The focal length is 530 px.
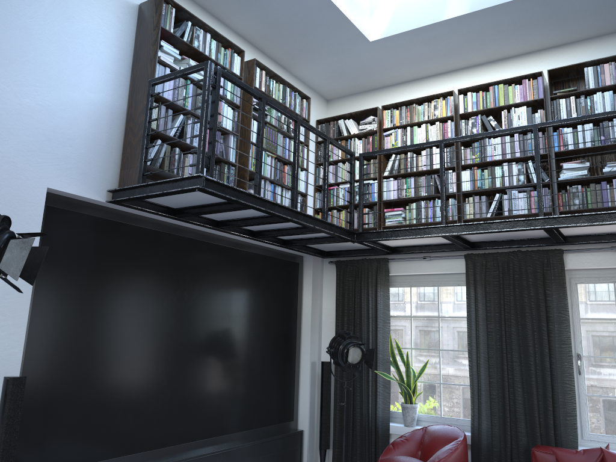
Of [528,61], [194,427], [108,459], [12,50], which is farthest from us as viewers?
[528,61]

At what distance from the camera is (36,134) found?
3572mm

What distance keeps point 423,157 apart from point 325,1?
6.48 feet

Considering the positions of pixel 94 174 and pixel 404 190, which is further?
pixel 404 190

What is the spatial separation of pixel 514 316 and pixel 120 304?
3.61 metres

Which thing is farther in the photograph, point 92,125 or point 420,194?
point 420,194

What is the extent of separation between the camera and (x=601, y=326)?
4.96 m

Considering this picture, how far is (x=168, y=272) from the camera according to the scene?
4.59 m

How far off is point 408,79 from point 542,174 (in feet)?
6.74

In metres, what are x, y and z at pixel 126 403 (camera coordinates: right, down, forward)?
(-1.40, 1.49, 4.10)

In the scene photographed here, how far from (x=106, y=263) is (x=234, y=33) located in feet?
9.08

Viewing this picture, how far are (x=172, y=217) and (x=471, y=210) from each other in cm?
297

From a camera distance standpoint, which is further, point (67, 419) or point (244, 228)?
point (244, 228)

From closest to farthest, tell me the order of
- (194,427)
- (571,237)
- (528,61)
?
(194,427) → (571,237) → (528,61)

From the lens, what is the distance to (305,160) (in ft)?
19.4

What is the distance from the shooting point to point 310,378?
607cm

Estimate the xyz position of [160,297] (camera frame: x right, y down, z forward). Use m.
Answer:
(-1.24, 0.74, 4.48)

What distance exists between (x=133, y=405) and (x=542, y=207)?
3.66 metres

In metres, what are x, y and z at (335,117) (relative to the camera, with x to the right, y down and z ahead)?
(0.35, -1.14, 6.61)

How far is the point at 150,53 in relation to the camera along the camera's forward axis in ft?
13.8

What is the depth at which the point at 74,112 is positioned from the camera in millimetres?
3833

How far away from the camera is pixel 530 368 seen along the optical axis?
4955 millimetres

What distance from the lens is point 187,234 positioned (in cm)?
481
